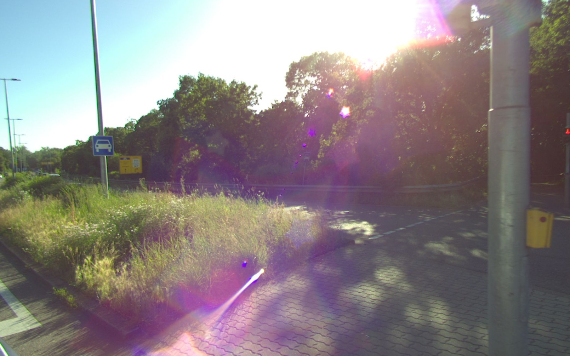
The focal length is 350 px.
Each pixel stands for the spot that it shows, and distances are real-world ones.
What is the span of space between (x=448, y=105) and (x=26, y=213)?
18760 mm

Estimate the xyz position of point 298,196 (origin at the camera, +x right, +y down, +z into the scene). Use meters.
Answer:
(0.77, 1.00, 19.95)

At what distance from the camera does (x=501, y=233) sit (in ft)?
25.1

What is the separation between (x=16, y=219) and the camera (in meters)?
9.20

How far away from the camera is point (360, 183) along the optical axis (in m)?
18.2

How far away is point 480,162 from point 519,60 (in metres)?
26.2

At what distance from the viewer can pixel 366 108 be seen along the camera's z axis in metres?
22.6

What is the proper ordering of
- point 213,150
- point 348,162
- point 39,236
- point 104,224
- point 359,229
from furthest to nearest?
point 213,150 > point 348,162 > point 359,229 > point 104,224 > point 39,236

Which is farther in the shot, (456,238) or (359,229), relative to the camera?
(359,229)

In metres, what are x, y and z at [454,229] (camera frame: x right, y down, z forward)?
(4.03, 1.19, 8.40)

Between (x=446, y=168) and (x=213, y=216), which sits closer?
(x=213, y=216)

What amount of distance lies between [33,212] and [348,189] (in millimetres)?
13142

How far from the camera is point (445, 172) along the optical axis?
17.6m

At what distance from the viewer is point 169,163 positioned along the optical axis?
43.0 meters

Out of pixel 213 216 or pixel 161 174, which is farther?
pixel 161 174

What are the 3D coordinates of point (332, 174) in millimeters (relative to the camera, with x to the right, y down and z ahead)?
(2582, -165, 18917)

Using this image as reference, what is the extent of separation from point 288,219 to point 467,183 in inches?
672

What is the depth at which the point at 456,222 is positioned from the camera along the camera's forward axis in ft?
31.3

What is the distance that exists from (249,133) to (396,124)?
40.4 ft

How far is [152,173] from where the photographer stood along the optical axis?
42.1m

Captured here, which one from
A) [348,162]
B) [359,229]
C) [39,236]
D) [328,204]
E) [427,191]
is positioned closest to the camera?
[39,236]

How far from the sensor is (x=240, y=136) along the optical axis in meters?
27.1

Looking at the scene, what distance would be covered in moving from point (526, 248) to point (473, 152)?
64.1 ft
